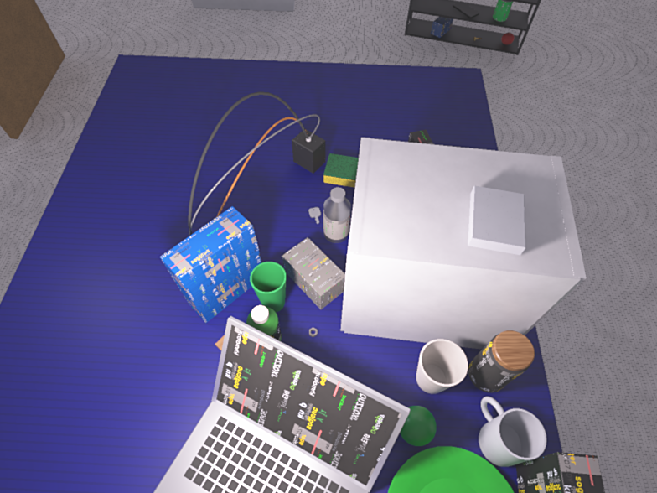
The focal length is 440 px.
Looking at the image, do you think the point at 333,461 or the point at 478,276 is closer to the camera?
the point at 478,276

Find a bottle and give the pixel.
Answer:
[336,216]

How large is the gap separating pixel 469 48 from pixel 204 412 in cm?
235.8

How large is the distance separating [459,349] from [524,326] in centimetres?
11.9

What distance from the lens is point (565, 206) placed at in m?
0.693

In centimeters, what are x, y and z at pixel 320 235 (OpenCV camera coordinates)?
(-1.9, -2.6, 103.7)

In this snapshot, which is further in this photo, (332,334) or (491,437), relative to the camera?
(332,334)

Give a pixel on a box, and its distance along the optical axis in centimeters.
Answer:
[314,272], 90.7 centimeters

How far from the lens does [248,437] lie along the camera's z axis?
2.600 feet

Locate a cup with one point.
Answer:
[269, 282]

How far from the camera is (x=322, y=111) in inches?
49.53

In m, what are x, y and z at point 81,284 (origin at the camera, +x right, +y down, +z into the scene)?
(-0.536, 0.083, 0.964)

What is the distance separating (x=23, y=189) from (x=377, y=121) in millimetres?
1577

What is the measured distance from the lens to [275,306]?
90.1 centimetres

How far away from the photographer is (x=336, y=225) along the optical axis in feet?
3.168

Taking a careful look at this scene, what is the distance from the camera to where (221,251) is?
2.591ft

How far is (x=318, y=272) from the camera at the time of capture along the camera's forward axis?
0.908 metres

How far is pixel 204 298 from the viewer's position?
0.853m

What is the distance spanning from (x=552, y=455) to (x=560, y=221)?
1.146ft

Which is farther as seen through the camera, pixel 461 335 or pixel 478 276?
pixel 461 335
